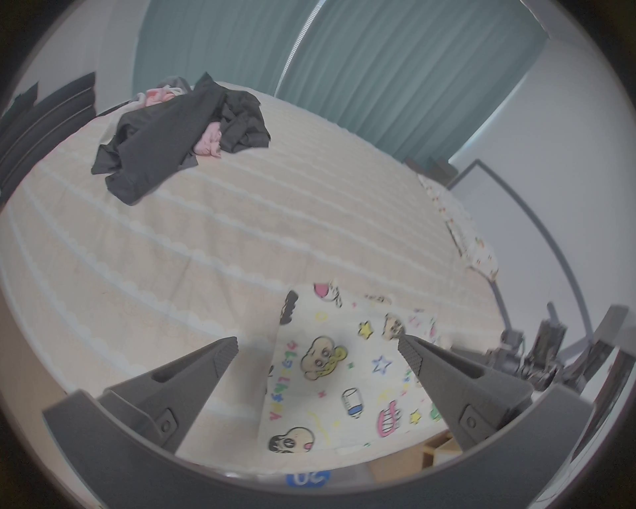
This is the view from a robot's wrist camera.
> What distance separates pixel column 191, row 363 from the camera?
54 millimetres
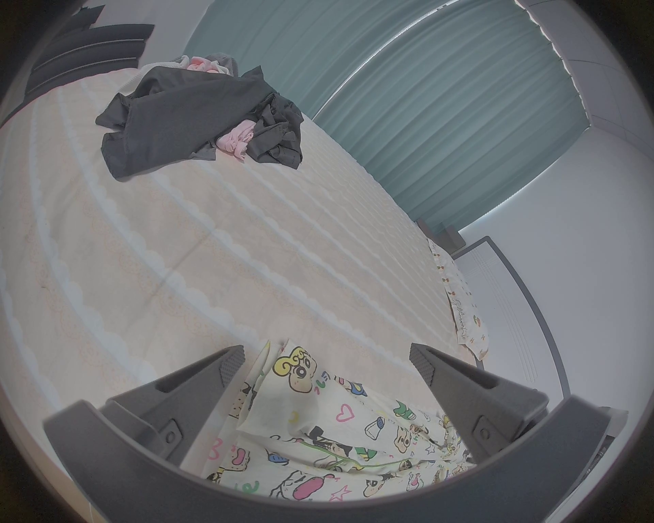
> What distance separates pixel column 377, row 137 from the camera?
1175 millimetres
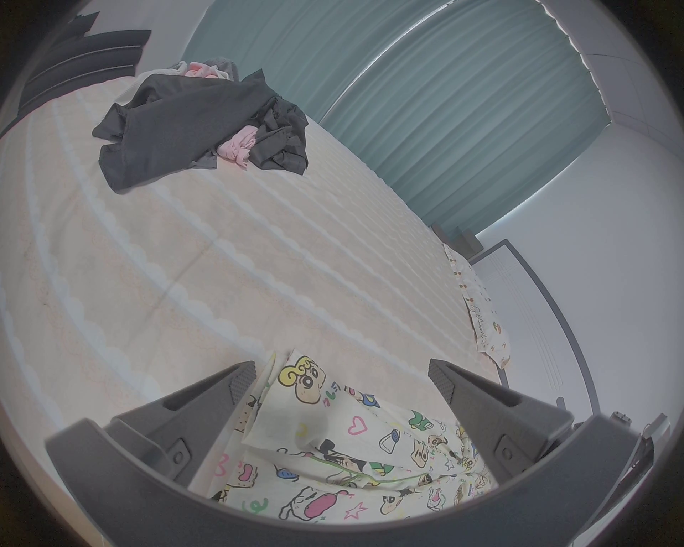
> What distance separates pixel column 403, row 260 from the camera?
521 millimetres
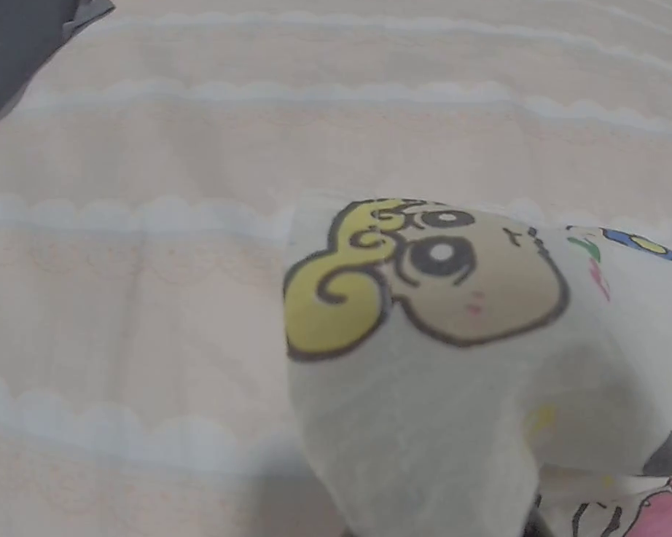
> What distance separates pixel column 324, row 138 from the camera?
161 millimetres
